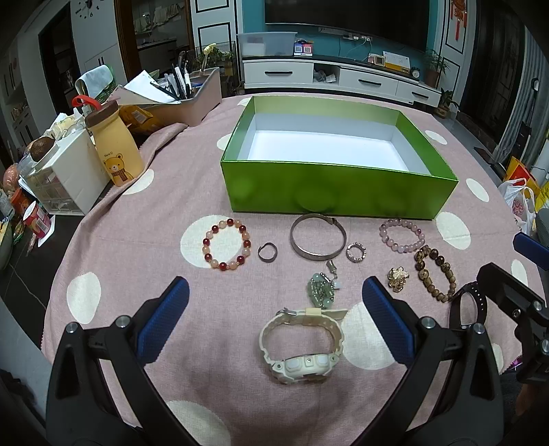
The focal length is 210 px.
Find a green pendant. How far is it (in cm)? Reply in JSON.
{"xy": [320, 292], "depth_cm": 17.5}
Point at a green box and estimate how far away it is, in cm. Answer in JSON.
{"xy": [336, 192], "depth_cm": 21.3}
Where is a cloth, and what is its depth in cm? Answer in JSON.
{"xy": [155, 239], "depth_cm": 22.4}
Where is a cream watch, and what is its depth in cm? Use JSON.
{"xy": [301, 343], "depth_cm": 15.6}
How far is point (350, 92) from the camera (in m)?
1.62
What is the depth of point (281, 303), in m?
0.18
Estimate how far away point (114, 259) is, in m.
0.20
